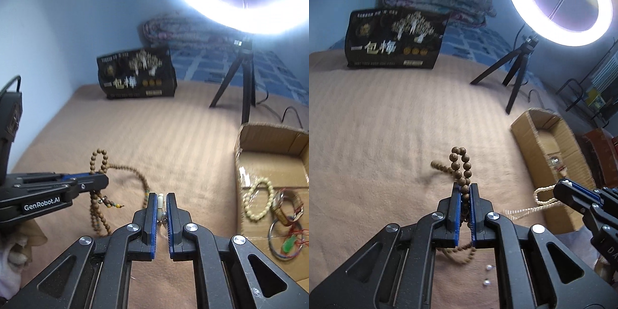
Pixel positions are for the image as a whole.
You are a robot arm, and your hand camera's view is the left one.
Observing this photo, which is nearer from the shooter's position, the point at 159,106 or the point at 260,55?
the point at 159,106

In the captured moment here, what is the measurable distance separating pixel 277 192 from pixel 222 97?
30.6 centimetres

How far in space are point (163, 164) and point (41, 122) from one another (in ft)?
1.745

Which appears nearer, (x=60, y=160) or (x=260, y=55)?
(x=60, y=160)

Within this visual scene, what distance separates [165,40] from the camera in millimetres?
848

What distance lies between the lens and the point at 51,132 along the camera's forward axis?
1.471 feet

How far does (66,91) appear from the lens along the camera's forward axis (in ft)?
1.824

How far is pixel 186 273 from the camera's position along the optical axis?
0.510 ft

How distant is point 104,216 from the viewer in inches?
9.13

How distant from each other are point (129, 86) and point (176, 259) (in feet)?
1.482

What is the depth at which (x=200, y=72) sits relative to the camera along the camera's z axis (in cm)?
54.5

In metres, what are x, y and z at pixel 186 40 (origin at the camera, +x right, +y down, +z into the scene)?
(0.205, -0.763, 0.805)

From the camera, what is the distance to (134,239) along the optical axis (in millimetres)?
74

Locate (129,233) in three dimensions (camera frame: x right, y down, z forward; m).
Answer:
(-0.014, 0.042, 0.074)

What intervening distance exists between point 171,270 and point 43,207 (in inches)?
6.80

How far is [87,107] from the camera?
0.491 m

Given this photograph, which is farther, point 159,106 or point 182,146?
point 159,106
